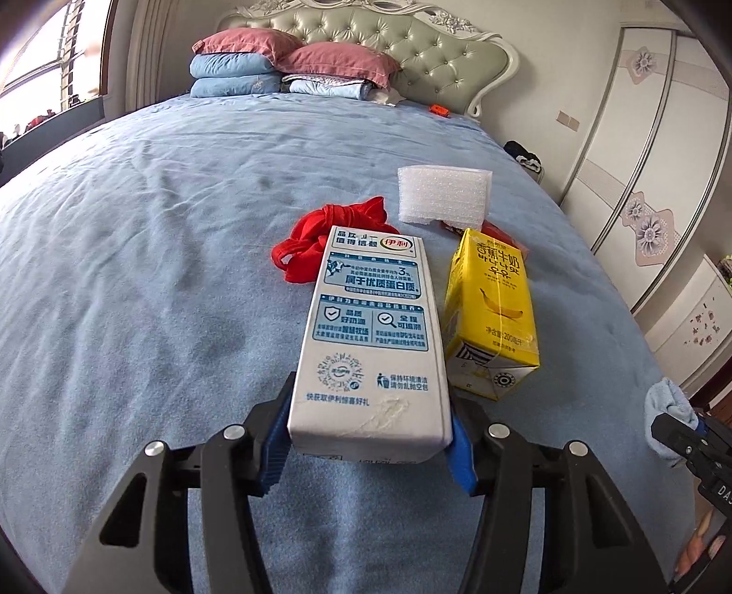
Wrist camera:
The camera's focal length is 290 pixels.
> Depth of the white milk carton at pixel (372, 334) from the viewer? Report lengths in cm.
Roughly 10.2 cm.
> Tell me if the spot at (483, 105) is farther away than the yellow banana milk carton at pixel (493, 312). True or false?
True.
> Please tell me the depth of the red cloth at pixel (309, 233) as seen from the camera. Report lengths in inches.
Looks like 7.2 in.
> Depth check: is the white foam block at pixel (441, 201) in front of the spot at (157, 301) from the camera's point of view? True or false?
False.
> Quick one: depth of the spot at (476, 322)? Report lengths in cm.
Estimated at 13.3 cm.
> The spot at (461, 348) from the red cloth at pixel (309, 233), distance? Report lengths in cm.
Estimated: 12.0 cm.
